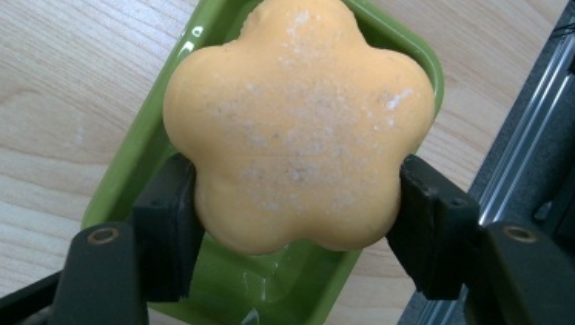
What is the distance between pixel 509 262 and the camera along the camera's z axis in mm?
60

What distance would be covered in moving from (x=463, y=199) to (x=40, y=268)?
158mm

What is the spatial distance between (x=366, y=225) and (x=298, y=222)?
0.052ft

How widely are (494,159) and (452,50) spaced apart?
940 millimetres

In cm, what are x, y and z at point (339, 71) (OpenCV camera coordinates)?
(1.1, -1.9, 7.2)

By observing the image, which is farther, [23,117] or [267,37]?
[23,117]

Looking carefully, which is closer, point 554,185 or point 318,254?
point 318,254

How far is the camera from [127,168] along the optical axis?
10.4cm

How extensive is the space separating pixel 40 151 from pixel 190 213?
0.10 m

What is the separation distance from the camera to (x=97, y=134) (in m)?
0.13

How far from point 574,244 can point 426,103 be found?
110.5 cm

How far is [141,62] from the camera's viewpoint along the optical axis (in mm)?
136

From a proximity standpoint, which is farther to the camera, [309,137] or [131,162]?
[131,162]

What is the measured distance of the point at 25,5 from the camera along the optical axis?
125 mm

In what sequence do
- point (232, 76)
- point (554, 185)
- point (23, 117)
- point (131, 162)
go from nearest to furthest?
point (232, 76)
point (131, 162)
point (23, 117)
point (554, 185)

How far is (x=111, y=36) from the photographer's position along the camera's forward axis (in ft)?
0.43

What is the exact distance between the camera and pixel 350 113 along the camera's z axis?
0.240 ft

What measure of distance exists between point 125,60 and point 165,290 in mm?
102

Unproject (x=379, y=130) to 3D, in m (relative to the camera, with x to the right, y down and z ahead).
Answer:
(0.020, -0.007, 0.075)

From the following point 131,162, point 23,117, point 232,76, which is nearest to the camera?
point 232,76

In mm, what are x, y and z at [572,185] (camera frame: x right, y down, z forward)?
(776, 63, 945)

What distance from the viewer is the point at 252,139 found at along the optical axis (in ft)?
0.23

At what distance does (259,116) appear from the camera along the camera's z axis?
7.0 centimetres
